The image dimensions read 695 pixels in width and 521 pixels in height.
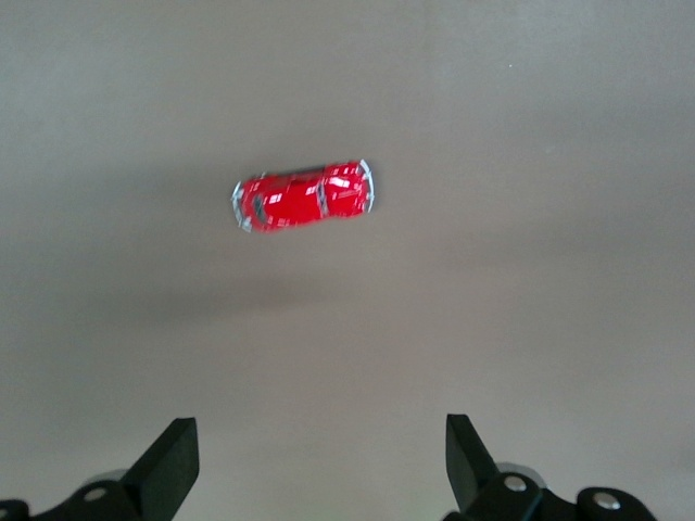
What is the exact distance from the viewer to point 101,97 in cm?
33.0

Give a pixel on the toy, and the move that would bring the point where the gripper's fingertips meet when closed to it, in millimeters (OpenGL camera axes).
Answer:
(302,198), offset (-29, 117, -178)

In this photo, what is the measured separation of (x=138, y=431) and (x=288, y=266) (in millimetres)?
257

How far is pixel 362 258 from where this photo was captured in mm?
395

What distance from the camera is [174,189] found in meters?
0.361

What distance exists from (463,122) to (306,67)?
136 mm

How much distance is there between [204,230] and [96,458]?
0.999 feet

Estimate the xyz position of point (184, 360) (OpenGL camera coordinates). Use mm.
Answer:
(-169, -97, -425)

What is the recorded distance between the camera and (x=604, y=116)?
358 mm

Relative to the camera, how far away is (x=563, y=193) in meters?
0.382

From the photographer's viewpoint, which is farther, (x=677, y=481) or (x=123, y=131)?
(x=677, y=481)

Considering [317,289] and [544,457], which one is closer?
[317,289]

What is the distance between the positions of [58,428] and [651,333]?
2.108ft

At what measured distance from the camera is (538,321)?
0.432 m

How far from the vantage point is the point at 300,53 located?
327 mm

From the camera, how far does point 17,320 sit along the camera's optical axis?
15.66 inches

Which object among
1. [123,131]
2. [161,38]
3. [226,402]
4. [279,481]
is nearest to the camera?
[161,38]

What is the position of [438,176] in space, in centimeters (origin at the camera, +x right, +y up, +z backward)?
(7.7, 7.8, -37.0)
